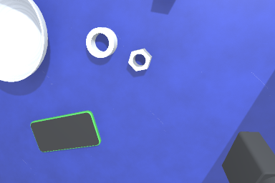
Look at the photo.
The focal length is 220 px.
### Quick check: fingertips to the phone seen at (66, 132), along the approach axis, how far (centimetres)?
24.0cm along the approach axis.

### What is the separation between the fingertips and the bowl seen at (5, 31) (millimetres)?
roughly 415mm

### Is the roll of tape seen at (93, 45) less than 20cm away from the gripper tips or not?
No

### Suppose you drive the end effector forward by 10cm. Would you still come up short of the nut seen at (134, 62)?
Yes

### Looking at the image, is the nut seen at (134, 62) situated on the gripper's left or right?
It's right for the nut seen at (134, 62).

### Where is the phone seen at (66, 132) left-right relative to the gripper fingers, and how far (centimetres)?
Roughly 9.7cm to the left.

